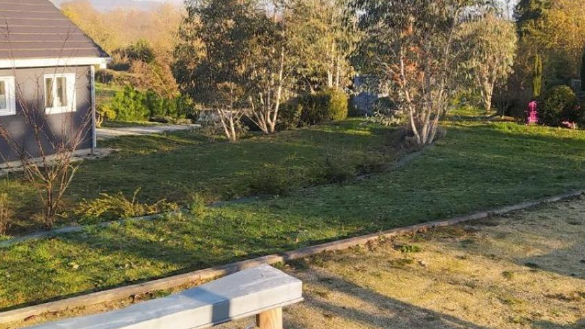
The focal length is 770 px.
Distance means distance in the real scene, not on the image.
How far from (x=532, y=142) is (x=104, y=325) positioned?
58.9 feet

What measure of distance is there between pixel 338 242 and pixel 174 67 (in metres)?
14.4

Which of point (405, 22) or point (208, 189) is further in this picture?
point (405, 22)

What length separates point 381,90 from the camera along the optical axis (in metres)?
19.8

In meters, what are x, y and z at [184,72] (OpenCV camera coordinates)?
(-3.10, -2.64, 22.28)

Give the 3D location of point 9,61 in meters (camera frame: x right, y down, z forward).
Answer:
(-6.03, -2.19, 16.60)

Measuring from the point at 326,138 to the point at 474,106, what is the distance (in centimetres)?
1183

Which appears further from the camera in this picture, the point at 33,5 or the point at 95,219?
the point at 33,5

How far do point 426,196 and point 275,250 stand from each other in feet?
14.2

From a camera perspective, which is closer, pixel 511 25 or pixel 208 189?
pixel 208 189

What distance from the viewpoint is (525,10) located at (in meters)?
47.7

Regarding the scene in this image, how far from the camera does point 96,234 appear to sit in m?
9.61

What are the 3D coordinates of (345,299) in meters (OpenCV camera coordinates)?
(0.52, 1.31, 7.36)

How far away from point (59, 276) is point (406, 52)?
1290cm

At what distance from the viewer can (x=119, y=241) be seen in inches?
365

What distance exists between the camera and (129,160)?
17.3m

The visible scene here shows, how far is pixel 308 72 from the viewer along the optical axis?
2497cm

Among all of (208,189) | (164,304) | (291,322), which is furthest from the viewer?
(208,189)

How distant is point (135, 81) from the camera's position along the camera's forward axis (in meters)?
37.2

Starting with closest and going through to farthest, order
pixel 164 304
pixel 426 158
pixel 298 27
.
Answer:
1. pixel 164 304
2. pixel 426 158
3. pixel 298 27

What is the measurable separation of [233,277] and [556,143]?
1717 cm

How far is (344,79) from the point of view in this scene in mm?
29697

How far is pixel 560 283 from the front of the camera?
785 centimetres
